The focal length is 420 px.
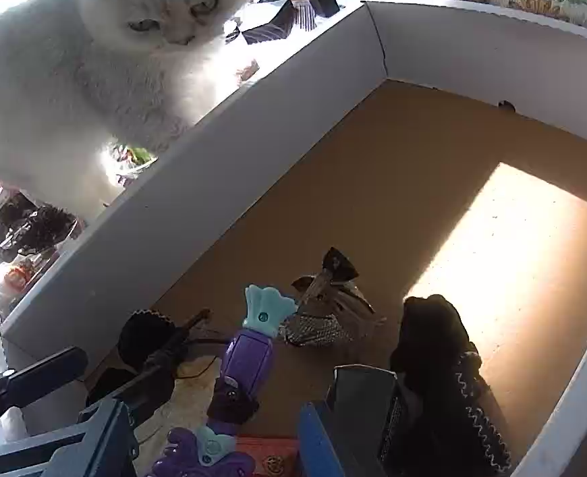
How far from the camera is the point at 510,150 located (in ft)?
1.02

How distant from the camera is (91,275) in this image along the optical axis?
0.28m

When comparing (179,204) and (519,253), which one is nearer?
(519,253)

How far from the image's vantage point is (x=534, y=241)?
0.830ft

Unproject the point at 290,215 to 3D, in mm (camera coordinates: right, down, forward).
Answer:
(-2, -19, 347)

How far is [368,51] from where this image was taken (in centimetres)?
39.8

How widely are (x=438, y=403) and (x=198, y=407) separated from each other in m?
0.15

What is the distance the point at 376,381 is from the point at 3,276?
531 mm

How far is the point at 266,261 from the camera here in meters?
0.32

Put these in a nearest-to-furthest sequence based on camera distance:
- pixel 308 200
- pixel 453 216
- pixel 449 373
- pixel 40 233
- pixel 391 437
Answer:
pixel 391 437 < pixel 449 373 < pixel 453 216 < pixel 308 200 < pixel 40 233

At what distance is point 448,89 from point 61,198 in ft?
1.47

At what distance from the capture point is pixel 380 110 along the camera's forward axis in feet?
1.31

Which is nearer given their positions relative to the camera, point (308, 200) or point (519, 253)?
point (519, 253)

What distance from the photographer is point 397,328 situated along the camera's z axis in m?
0.25

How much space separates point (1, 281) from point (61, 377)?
1.291ft

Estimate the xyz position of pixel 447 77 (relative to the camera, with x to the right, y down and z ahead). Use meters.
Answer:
(0.158, -0.162, 0.373)

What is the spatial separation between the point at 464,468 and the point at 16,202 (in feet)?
2.55

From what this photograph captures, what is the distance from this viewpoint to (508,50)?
0.30 metres

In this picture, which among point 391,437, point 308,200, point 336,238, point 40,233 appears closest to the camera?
point 391,437

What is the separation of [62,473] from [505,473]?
0.21m

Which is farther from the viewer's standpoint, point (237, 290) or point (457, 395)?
point (237, 290)

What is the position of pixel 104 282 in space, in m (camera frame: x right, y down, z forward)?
(-0.144, 0.031, 0.293)

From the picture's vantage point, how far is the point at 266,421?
24.0cm
